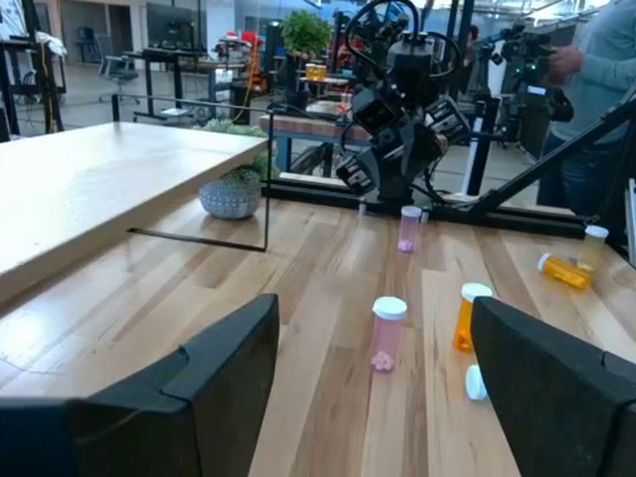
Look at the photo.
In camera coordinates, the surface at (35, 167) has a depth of 33.2cm.
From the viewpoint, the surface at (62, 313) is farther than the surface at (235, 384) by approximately 34.1cm.
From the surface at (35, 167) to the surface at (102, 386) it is 17.1cm.
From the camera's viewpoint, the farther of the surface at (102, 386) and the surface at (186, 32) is the surface at (186, 32).
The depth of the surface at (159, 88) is 472.4cm.
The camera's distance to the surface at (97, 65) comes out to 452.5cm.
